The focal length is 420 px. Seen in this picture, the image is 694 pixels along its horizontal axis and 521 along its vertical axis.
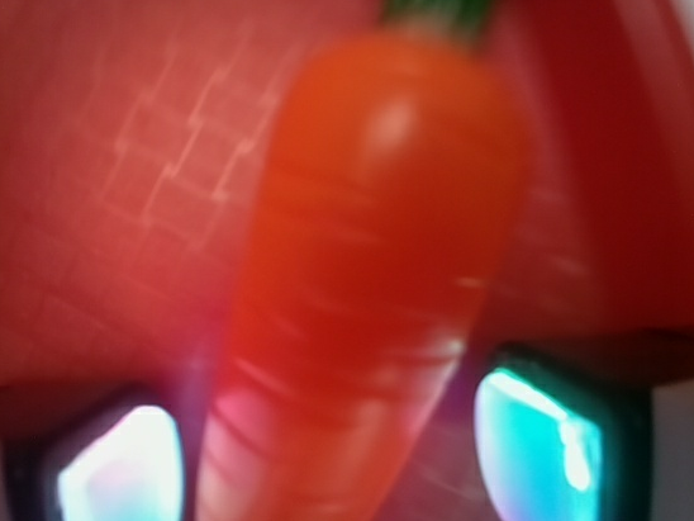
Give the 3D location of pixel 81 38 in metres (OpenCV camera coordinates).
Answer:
(-0.046, -0.039, 0.068)

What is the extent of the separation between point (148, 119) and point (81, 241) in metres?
0.025

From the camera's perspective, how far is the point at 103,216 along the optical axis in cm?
7.1

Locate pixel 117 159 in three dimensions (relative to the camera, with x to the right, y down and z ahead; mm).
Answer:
(-41, -18, 71)

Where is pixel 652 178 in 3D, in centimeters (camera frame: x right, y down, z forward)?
(5.4, -1.5, 7.2)

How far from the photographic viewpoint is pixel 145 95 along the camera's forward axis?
71 millimetres

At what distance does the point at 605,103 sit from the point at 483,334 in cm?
4.5

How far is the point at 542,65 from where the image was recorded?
2.70 inches

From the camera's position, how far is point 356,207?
6.3 centimetres

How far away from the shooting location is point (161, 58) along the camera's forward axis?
0.071m

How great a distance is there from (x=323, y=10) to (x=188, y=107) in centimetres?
3.0

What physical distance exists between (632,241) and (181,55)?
0.283ft

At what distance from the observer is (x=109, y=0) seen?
0.067m

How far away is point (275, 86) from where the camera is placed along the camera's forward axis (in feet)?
0.241

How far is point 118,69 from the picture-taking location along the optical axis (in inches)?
2.74

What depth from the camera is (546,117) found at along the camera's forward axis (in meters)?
0.070

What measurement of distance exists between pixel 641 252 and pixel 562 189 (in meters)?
0.019
